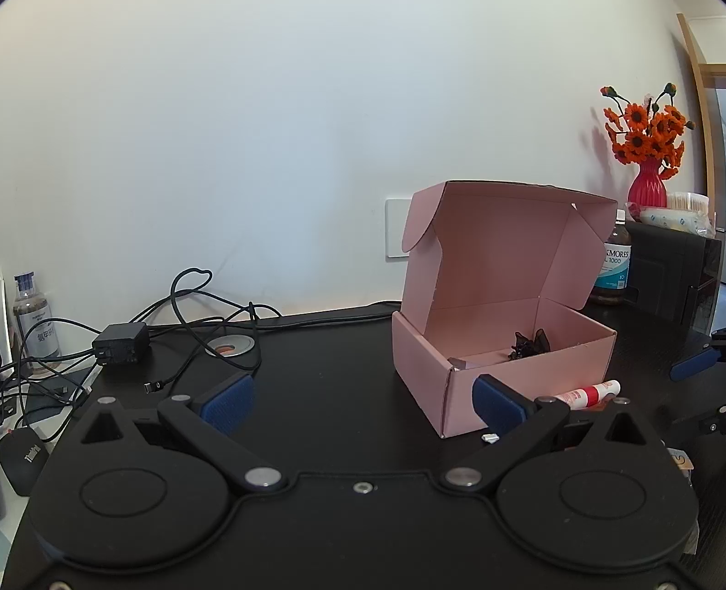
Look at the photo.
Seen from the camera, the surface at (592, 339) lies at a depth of 265 mm.
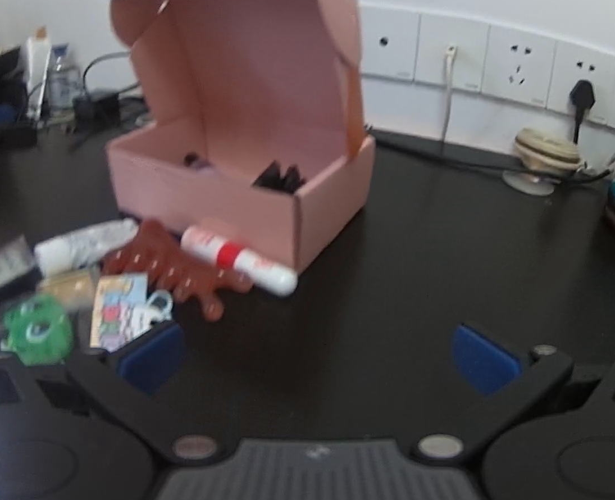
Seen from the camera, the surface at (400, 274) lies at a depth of 261 mm.
